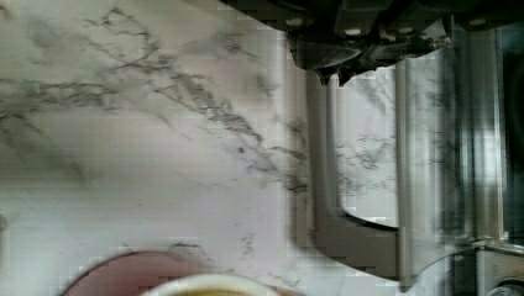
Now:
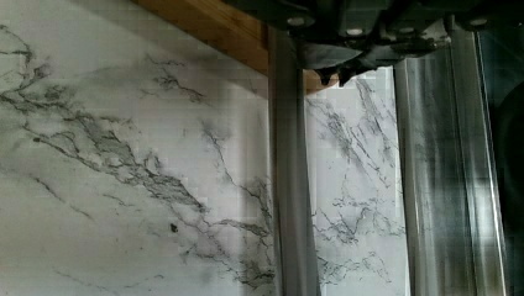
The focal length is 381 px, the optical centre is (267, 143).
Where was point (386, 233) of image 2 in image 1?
hidden
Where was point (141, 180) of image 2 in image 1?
[220, 118]
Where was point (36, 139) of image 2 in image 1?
[156, 91]
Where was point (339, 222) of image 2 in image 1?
[362, 153]
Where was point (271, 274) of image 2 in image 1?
[308, 186]
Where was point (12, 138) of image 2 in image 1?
[143, 90]
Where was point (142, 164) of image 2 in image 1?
[220, 107]
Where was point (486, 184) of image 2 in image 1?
[494, 124]
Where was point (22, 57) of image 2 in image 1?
[143, 37]
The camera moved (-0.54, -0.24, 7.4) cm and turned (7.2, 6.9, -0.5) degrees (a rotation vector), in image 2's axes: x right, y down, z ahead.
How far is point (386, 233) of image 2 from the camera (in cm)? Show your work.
Same point in image 1: hidden, so can't triangulate
Depth ≈ 27.3 cm
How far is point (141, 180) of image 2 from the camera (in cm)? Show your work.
Same point in image 1: (220, 118)
Lens distortion: small
With the camera's turn undone = (220, 118) rotated by (-7.2, -6.9, 0.5) degrees = (172, 165)
Parallax in x = 172 - 141 = 31 px
Pixels from centre = 172 - 267 = -95 px
Depth = (focal length · move right - pixels from centre · move ahead) / parallax = (381 · (-0.54) - (-95) · 7.4) / 31 = (-205.74 - (-703)) / 31 = 497.26 / 31 = 16.0 cm
